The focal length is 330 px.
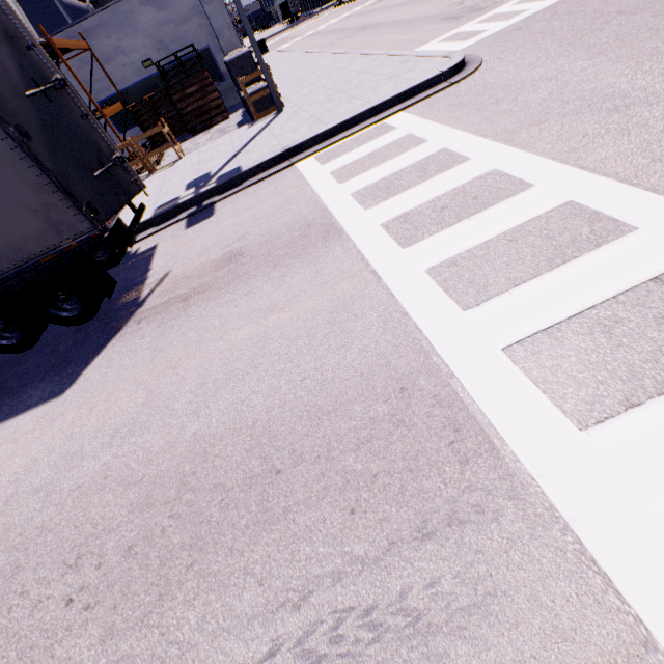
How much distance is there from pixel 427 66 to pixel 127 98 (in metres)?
15.4

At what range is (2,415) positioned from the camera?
16.3 feet

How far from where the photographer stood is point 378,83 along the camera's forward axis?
9.53m

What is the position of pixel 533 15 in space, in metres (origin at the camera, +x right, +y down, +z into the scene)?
(5.92, -9.29, 9.73)

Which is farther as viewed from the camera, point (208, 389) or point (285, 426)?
point (208, 389)

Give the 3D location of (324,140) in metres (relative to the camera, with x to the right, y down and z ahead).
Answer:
(-0.20, -4.80, 8.32)

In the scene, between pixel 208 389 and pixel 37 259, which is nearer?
pixel 208 389

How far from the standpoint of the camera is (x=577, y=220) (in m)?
3.60

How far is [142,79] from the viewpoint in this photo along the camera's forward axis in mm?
16047

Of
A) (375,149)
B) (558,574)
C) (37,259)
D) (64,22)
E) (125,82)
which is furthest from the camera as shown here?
(64,22)

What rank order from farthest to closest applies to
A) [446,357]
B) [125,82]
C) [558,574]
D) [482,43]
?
[125,82] > [482,43] > [446,357] > [558,574]

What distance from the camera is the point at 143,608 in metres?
2.47

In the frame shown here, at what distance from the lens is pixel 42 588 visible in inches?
113

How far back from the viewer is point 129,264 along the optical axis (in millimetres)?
7441

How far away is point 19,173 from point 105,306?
8.11 feet

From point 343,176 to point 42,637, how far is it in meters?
7.20

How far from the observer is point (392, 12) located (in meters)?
22.0

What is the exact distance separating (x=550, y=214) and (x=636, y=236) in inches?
34.0

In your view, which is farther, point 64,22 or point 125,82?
point 64,22

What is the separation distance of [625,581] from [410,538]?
1118mm

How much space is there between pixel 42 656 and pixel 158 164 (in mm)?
15231

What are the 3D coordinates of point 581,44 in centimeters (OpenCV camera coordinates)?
(523, -603, 695)

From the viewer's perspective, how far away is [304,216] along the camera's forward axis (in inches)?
236
